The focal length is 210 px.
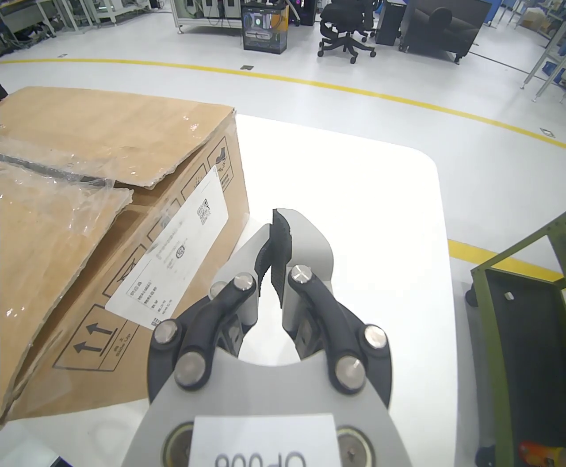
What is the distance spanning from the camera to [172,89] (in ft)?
6.156

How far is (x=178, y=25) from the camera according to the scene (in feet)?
9.005

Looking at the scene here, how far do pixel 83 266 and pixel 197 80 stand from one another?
7.893 feet

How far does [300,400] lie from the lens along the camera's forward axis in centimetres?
5.2

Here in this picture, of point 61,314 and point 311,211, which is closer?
point 61,314

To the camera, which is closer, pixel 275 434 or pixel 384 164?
pixel 275 434

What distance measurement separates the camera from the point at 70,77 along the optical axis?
2115 millimetres

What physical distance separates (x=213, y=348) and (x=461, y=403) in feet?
3.456

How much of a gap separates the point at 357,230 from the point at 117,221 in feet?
0.939

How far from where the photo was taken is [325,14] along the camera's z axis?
2061mm

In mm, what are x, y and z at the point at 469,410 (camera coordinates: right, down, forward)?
(665, 630, 634)

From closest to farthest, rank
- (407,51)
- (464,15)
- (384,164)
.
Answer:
(384,164) < (464,15) < (407,51)

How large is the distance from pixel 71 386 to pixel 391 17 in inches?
147.67

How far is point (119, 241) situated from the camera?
121 millimetres

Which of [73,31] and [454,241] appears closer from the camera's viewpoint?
[454,241]

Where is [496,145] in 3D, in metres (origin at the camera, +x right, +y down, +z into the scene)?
(1.679, -0.605, 1.460)

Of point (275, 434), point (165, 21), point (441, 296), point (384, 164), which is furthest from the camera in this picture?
point (165, 21)

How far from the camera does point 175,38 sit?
2671 mm

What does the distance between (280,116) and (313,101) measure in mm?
366

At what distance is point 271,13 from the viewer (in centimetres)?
208.7

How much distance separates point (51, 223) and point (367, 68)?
280.0 centimetres

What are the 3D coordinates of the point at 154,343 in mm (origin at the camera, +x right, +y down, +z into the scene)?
(-38, 37, 65)

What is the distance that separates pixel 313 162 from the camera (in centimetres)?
39.4
